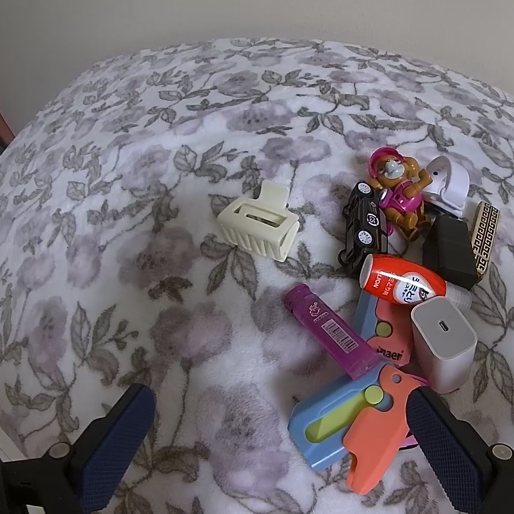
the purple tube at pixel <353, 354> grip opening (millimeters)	19
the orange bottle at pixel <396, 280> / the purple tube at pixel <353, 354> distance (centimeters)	5.0
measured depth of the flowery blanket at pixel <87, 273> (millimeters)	236
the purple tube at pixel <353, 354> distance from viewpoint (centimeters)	15.6
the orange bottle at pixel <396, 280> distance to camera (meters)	0.165
